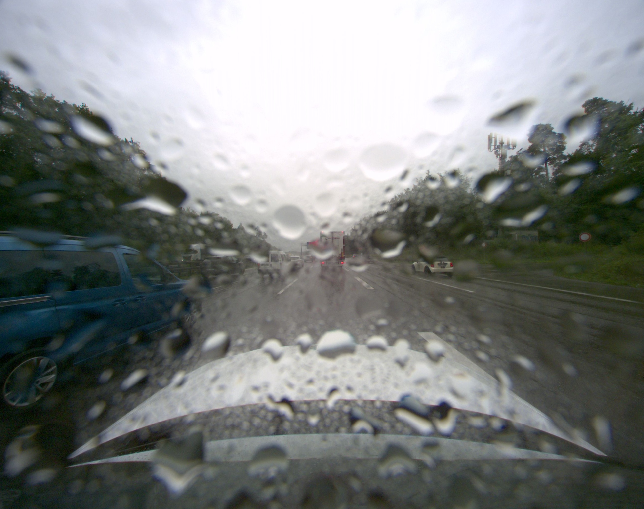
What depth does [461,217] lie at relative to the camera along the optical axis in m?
35.6

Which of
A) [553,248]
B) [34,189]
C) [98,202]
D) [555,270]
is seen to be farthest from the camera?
[98,202]

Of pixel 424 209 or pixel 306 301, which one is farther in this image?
pixel 424 209

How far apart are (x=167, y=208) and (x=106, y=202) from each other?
2147cm

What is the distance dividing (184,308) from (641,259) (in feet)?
63.2

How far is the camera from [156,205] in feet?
223

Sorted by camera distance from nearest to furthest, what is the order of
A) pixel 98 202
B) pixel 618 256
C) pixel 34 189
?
pixel 618 256 → pixel 34 189 → pixel 98 202

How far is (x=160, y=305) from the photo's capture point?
4.17 m

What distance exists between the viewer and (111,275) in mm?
3386

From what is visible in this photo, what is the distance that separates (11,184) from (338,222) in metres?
43.2

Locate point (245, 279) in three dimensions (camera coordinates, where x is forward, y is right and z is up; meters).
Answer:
(16.21, -5.44, -1.74)

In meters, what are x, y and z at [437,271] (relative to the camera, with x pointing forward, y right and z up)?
(14.80, 6.80, -1.11)

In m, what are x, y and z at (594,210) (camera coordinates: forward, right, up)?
(39.29, 43.72, 6.81)

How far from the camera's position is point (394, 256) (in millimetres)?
55884

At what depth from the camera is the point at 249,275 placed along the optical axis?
1621 cm

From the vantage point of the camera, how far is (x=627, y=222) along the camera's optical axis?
36453 mm

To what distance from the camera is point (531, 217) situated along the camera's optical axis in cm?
3861

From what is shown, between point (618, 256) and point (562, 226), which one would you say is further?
point (562, 226)

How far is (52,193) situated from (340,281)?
4576 centimetres

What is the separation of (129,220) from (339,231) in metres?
47.1

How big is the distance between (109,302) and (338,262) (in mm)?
22585

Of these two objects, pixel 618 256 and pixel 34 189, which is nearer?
pixel 618 256

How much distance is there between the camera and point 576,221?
3701 centimetres
